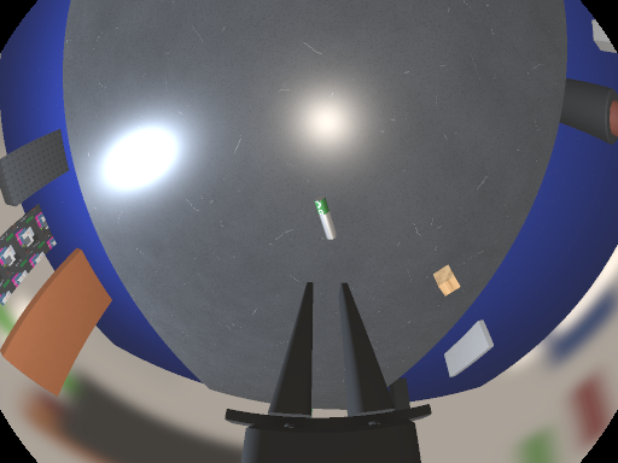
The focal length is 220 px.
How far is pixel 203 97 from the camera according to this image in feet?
0.511

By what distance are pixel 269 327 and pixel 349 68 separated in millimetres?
365

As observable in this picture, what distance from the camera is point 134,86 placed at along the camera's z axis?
14.3cm

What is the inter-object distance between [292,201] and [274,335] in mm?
262

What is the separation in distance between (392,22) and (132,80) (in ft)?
0.822

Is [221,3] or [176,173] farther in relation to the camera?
[176,173]

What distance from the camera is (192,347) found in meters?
0.454

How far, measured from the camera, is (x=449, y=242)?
0.727ft

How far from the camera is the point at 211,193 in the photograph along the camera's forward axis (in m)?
0.210

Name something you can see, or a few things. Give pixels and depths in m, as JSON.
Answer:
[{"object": "block", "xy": [447, 280], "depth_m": 0.227}, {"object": "battery", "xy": [325, 217], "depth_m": 0.205}]

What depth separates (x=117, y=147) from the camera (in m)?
0.181

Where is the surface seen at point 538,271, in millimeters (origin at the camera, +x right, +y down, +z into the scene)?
(2001, 352, 1161)

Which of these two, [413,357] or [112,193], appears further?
[413,357]

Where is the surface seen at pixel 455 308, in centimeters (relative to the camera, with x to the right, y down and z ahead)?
(23.7, 12.4, 29.0)

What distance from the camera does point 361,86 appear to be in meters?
0.146

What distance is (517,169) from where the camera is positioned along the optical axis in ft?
0.526

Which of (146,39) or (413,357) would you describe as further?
(413,357)

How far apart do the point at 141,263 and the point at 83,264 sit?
8.130 feet
